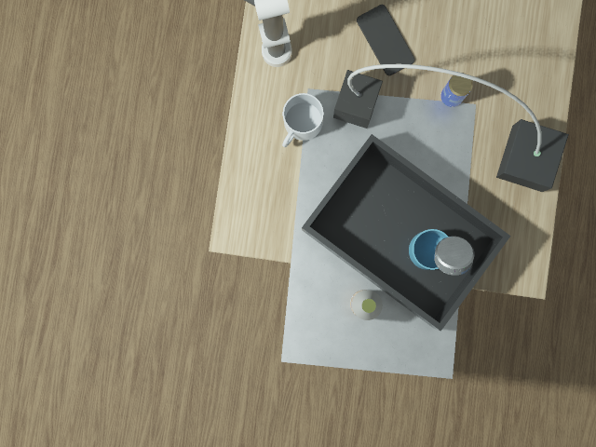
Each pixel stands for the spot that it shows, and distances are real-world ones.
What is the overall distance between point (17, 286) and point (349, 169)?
1381 mm

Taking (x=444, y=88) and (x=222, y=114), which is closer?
(x=444, y=88)

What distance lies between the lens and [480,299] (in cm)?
286.8

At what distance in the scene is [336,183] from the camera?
200.6 cm

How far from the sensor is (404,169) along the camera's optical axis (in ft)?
6.77

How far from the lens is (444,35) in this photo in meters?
2.15

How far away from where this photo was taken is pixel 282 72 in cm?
214.8

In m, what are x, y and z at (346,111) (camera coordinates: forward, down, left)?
(2.022, -0.250, -0.109)

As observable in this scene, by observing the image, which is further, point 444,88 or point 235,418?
point 235,418

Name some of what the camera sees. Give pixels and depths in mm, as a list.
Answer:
- can [455,90]: 2001 mm

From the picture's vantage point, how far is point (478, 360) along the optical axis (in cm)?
285.6

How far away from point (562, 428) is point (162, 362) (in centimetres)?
127.2

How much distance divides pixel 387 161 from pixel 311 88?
25.1cm

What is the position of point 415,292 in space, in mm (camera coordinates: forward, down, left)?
(2105, 161, -273)

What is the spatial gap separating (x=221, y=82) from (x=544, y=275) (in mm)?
1294

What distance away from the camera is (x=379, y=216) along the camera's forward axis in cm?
211.7

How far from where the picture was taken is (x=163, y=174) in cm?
290.9
